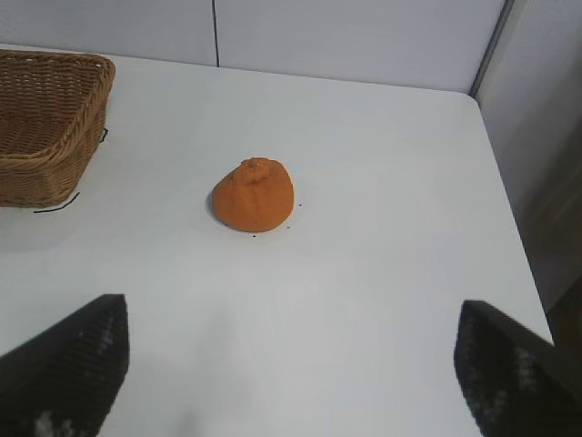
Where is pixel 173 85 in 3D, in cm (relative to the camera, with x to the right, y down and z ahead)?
(-17.2, -17.6, 66.9)

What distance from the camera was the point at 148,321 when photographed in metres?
0.393

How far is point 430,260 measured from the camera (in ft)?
1.475

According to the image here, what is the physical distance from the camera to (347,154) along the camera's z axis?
56.6 centimetres

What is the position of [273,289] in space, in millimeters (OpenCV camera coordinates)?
(-19, 74, 420)

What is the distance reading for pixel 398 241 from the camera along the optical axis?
1.528ft

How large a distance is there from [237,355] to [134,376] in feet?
0.260

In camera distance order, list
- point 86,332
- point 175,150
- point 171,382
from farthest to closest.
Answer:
1. point 175,150
2. point 171,382
3. point 86,332

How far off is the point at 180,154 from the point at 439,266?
1.041ft

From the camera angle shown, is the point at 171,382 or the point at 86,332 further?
the point at 171,382

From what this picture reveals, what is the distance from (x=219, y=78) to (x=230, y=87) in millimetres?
32

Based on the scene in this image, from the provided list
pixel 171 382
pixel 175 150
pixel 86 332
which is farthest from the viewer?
pixel 175 150

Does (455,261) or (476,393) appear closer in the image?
(476,393)

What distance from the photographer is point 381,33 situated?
25.29 inches

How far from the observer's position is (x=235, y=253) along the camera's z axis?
44.8 centimetres

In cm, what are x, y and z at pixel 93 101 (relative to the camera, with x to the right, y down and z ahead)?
(-20.8, -11.1, 48.8)

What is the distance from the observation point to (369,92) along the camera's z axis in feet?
2.208

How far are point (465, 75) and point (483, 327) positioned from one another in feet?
2.085

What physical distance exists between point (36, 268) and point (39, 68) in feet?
0.820

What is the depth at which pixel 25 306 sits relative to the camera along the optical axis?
15.70 inches

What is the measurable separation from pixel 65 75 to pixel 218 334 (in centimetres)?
36.5

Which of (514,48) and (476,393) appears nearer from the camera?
(476,393)

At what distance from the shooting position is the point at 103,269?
0.429 metres
